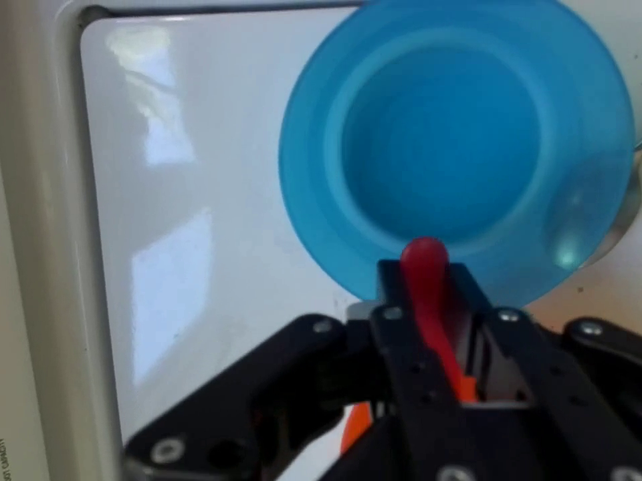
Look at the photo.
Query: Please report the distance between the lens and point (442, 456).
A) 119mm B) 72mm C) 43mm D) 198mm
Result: B
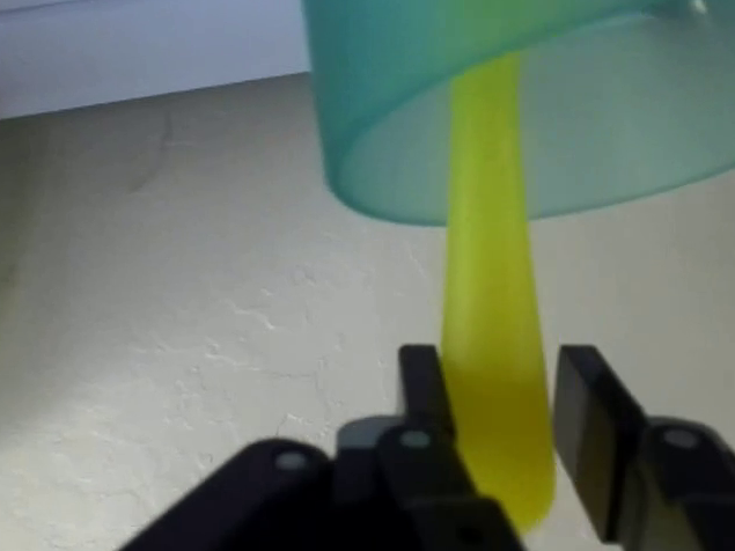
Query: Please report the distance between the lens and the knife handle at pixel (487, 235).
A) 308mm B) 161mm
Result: B
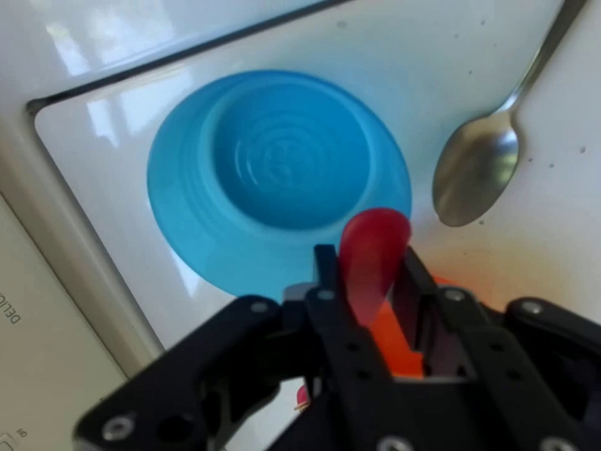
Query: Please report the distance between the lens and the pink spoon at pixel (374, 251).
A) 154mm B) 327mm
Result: A
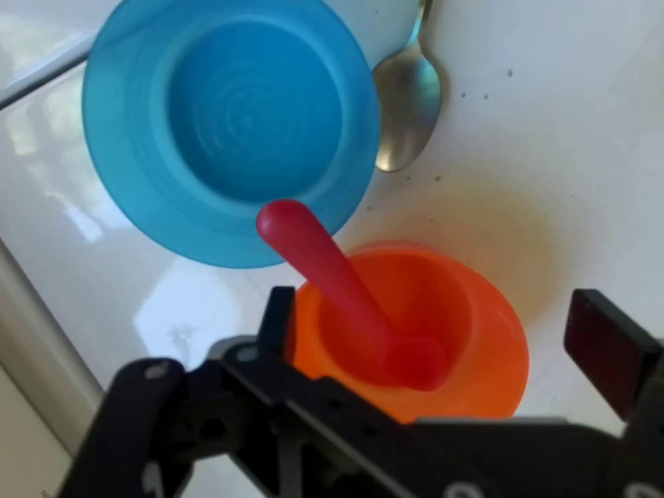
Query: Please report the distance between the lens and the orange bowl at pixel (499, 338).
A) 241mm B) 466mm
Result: A
